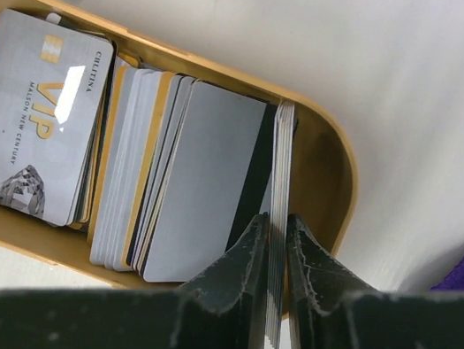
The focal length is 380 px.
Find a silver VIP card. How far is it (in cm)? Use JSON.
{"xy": [47, 74], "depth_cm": 17.0}
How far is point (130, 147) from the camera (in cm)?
15.8
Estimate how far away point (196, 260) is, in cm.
17.2
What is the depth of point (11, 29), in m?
0.169
